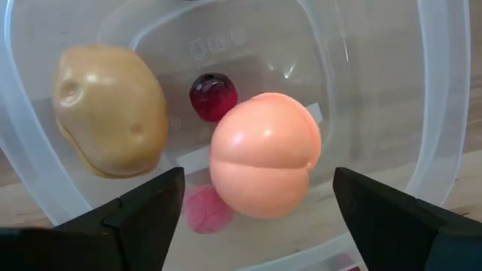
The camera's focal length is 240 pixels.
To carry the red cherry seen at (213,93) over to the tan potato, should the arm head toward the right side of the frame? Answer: no
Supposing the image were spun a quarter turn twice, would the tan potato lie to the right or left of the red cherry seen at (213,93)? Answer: right
